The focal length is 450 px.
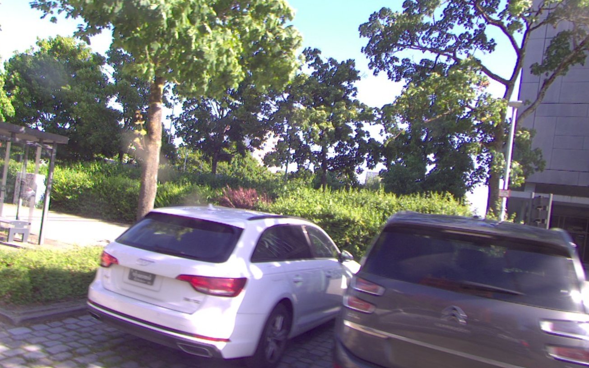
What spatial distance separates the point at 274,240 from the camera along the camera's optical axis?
4.42 meters

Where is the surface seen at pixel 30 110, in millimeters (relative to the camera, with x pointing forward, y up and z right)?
(26654, 4489, -16530)

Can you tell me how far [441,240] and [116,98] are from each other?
81.1ft

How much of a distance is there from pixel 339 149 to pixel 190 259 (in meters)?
18.2

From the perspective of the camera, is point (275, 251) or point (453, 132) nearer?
point (275, 251)

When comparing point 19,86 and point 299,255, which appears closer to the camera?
point 299,255

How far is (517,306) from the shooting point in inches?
111

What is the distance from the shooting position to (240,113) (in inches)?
762

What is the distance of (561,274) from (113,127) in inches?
1207

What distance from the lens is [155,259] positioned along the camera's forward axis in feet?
12.0

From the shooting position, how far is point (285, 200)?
608 inches

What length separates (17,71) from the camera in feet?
89.8

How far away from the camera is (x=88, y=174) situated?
21.9m

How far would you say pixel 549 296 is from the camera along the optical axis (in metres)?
2.82

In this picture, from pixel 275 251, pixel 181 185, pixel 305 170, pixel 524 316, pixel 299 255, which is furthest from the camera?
pixel 305 170

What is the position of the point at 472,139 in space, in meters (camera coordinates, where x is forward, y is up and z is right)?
(17.20, 1.53, 6.45)

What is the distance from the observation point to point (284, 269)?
4290mm

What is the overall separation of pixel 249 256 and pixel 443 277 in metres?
1.58

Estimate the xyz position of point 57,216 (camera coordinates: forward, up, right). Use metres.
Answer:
(16.99, -1.23, -9.53)

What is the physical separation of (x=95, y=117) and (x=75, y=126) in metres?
4.68

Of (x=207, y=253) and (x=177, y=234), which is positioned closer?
(x=207, y=253)

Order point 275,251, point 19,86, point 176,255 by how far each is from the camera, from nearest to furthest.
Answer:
point 176,255
point 275,251
point 19,86

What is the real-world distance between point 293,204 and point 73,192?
1047 centimetres
